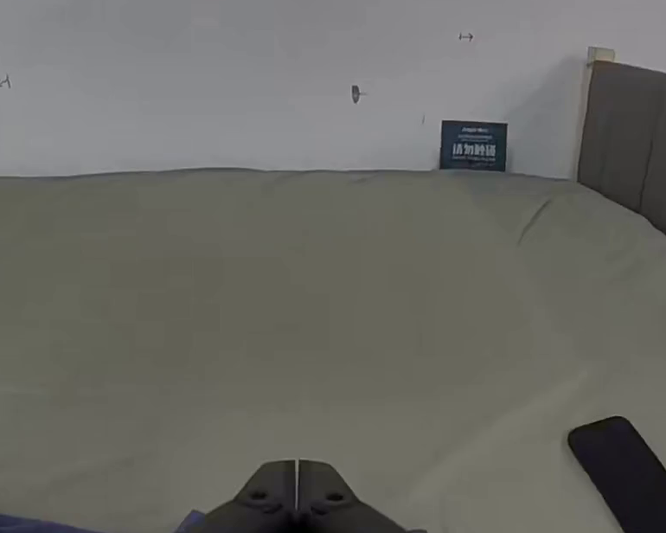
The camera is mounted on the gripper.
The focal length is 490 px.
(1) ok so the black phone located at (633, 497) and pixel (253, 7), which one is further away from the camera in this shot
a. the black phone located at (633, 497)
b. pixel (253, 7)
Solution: b. pixel (253, 7)
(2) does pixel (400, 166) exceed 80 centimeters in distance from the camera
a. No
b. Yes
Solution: b. Yes
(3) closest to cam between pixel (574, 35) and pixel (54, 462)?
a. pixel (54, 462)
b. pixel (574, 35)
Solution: a. pixel (54, 462)
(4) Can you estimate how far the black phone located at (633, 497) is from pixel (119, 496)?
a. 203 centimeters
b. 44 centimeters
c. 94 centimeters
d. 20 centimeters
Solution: b. 44 centimeters
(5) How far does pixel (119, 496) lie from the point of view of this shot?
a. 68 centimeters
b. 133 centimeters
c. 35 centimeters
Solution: c. 35 centimeters
